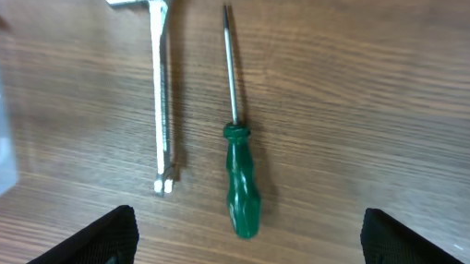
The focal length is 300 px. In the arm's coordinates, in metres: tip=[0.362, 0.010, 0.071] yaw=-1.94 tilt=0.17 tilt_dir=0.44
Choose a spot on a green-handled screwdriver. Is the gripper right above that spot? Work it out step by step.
Green-handled screwdriver: at (241, 178)
Going straight down, the gripper lands at: (267, 126)
Error right in the picture ≈ -0.013 m
Error up in the picture ≈ -0.027 m
Picture right, in the arm's axes = (cos(yaw), sin(yaw)) = (cos(-1.94), sin(-1.94)) = (-0.361, -0.933)
Picture up, in the arm's axes = (-sin(yaw), cos(yaw)) = (0.933, -0.361)
Move = error right * picture right + error up * picture up = -0.013 * (-0.361, -0.933) + (-0.027) * (0.933, -0.361) = (-0.020, 0.022) m
New position = tip + move = (0.362, 0.010) + (-0.020, 0.022) = (0.342, 0.032) m
Distance to move = sqrt((-0.020)^2 + 0.022^2) = 0.030 m
Lined up (within 0.02 m)? 0.030 >= 0.02, so no
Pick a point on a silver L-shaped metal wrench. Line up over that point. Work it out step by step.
Silver L-shaped metal wrench: at (162, 95)
Going straight down, the gripper lands at: (267, 126)
Error right in the picture ≈ -0.061 m
Error up in the picture ≈ 0.017 m
Picture right, in the arm's axes = (cos(yaw), sin(yaw)) = (cos(-1.94), sin(-1.94)) = (-0.361, -0.933)
Picture up, in the arm's axes = (-sin(yaw), cos(yaw)) = (0.933, -0.361)
Move = error right * picture right + error up * picture up = -0.061 * (-0.361, -0.933) + 0.017 * (0.933, -0.361) = (0.038, 0.051) m
New position = tip + move = (0.362, 0.010) + (0.038, 0.051) = (0.400, 0.061) m
Distance to move = sqrt(0.038^2 + 0.051^2) = 0.064 m
Already lined up (within 0.02 m)? 0.064 >= 0.02, so no
